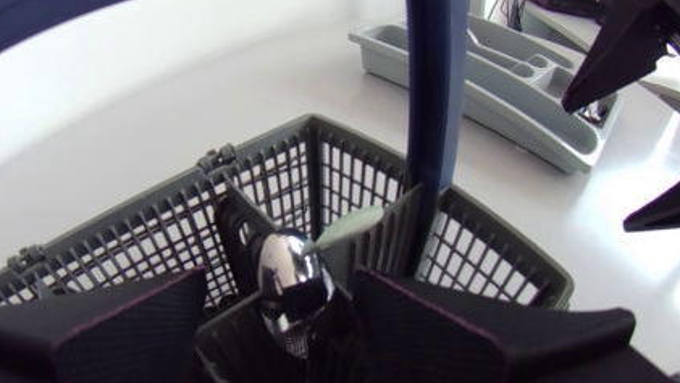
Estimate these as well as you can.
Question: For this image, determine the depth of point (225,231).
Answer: Roughly 16.7 centimetres.

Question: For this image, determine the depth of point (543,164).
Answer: Roughly 35.2 centimetres.

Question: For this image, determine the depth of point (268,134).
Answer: Roughly 17.8 centimetres.

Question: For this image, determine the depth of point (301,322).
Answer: Roughly 10.8 centimetres.

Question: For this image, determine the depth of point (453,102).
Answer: Roughly 12.0 centimetres.

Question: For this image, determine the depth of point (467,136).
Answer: Roughly 38.7 centimetres.

